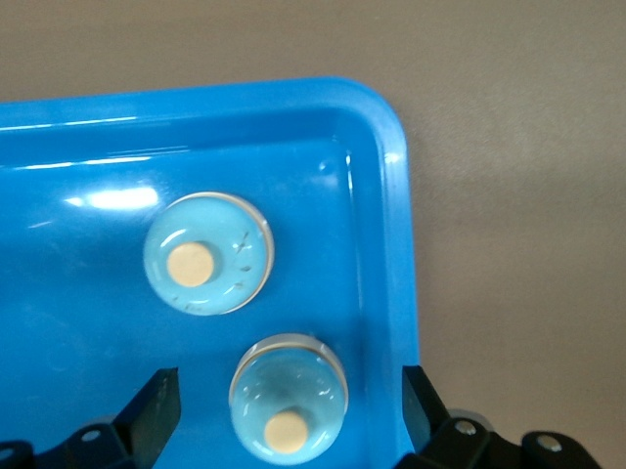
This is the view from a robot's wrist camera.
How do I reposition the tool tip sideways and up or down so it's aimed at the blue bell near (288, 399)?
left 0.2 centimeters; down 2.0 centimeters
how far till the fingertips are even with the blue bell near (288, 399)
1.4 centimeters
